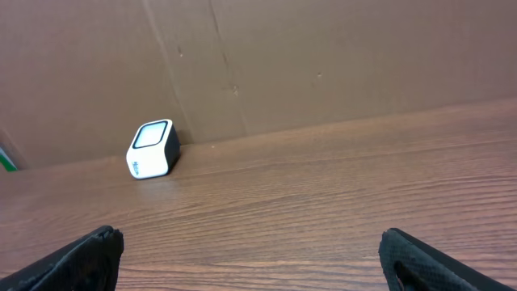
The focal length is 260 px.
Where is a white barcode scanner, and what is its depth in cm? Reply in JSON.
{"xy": [153, 152], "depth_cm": 54.9}
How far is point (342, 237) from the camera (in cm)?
31.5
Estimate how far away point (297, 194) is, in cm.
40.7
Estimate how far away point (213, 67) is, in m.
0.597
